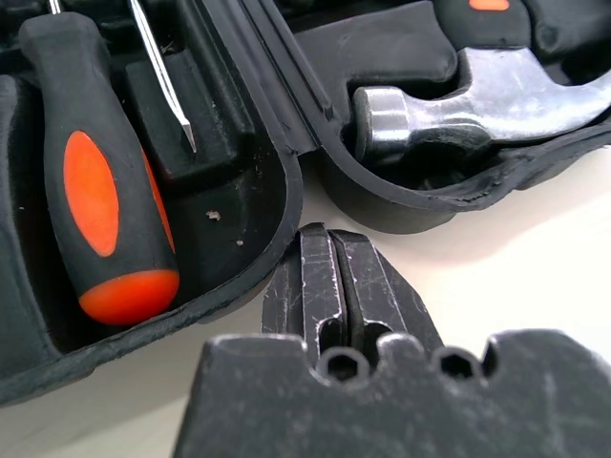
Operator: How far is the spot at pixel (480, 264) from me, looking through this camera? No need to be exact.
Robot: 0.12 m
Operator: Is the spot at pixel (363, 295) further away from the camera than the spot at pixel (196, 88)?
Robot: No
Operator: Say the depth of the spot at pixel (505, 260). No need to be exact.
Robot: 0.12 m
Operator: How far are the spot at pixel (480, 264) and the spot at pixel (413, 132) from each other? No need to be exact.
Robot: 0.05 m
Operator: Is the spot at pixel (413, 132) less than 0.07 m away from where the picture was taken?
Robot: No
Operator: 0.05 m: is the spot at pixel (344, 144) farther than that from the camera?
Robot: Yes
Operator: Is the spot at pixel (200, 284) nearer than 0.05 m to the camera or not?
Robot: No
